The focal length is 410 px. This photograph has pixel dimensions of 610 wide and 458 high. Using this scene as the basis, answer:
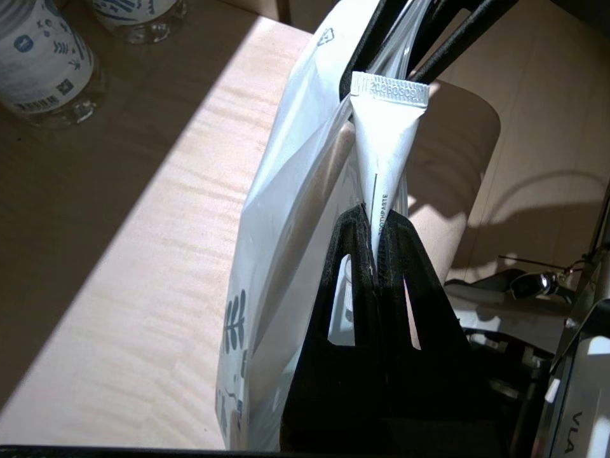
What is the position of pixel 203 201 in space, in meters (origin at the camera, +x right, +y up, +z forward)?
(-0.067, 0.018, 0.282)

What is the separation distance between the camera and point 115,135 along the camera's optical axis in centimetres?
30.5

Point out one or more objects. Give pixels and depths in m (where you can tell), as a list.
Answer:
- small white toothpaste tube [387, 139]
- printed bag [276, 222]: 0.149 m

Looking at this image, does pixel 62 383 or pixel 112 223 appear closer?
pixel 62 383

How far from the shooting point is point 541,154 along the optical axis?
108.0cm

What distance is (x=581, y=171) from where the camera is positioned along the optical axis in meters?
1.061

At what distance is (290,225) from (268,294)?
25 mm

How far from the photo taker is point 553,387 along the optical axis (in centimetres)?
32.9

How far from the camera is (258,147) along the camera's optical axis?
29.3cm

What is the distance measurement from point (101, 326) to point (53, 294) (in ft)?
0.129

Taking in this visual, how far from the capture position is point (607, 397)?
26.9cm

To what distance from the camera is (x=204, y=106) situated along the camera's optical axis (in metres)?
0.308

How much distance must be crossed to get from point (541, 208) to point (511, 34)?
1.845 ft

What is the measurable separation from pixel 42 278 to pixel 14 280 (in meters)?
0.018

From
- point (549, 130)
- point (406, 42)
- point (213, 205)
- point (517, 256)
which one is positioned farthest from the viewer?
point (549, 130)

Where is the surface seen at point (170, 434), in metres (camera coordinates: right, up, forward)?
(-0.075, -0.116, 0.236)

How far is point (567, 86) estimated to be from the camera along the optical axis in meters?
1.145

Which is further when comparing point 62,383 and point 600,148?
point 600,148
